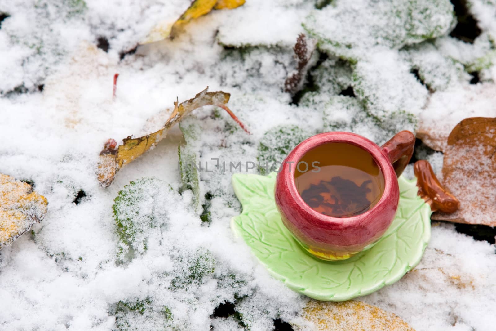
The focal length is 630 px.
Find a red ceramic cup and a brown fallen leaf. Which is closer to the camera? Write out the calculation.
Red ceramic cup: pixel (345, 228), depth ≈ 39.9 cm
Brown fallen leaf: pixel (150, 140), depth ≈ 45.3 cm
Compare the depths: 39.9 < 45.3
Answer: red ceramic cup
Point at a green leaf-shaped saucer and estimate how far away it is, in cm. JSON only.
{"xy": [326, 272], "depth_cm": 43.7}
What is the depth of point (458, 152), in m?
0.47
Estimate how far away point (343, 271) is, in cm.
43.8
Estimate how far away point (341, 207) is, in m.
0.43
